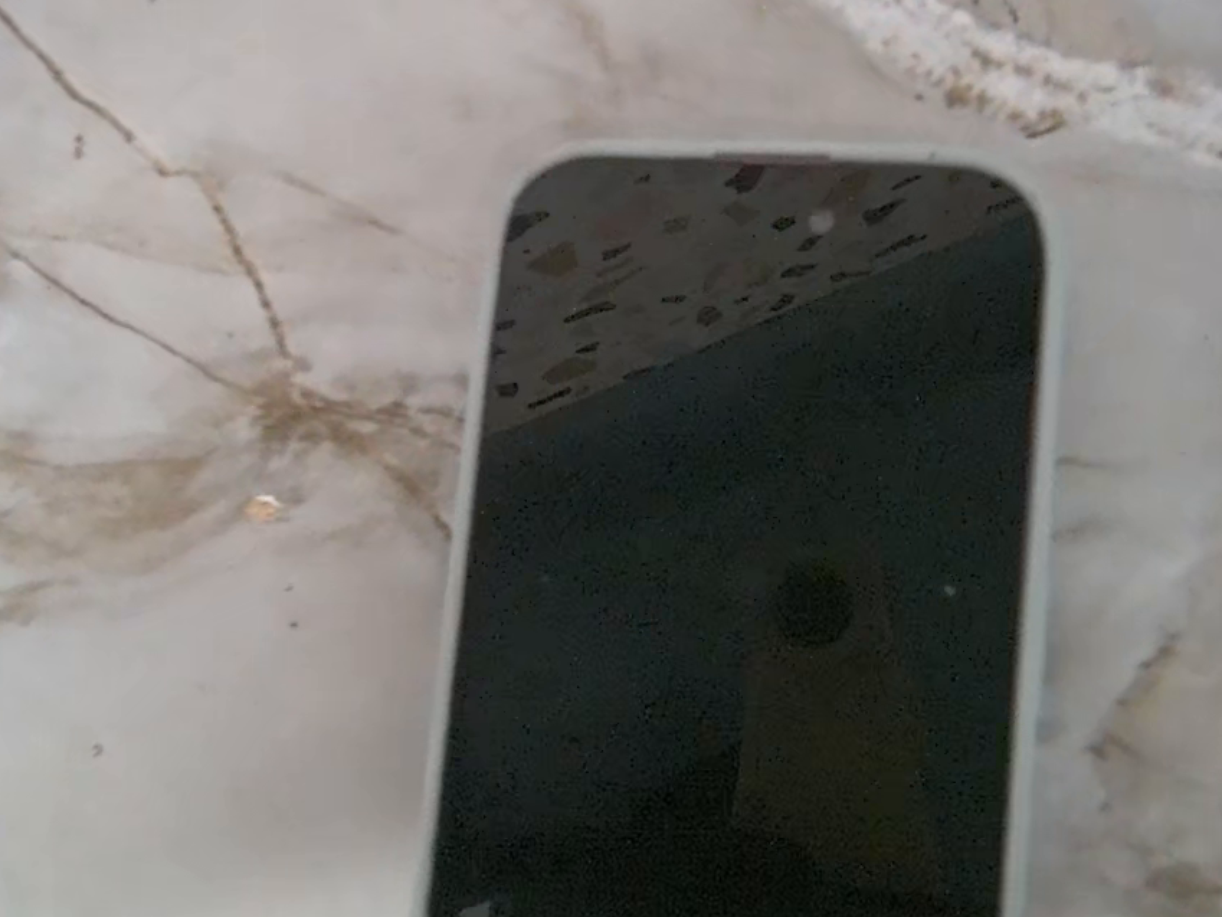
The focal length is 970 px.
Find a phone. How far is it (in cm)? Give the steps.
Position in the image: (754, 481)
Endpoints: (438, 752), (1022, 799)
Span in the image = √((1022 − 438)² + (799 − 752)²) = 586 px
Actual span ≈ 7.3 cm
Depth = focal length × actual span / span in the image = 970 × 7.3 / 586 = 12.1 cm
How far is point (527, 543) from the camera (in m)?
0.13
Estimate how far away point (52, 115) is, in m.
0.16
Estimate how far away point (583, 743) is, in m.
0.12
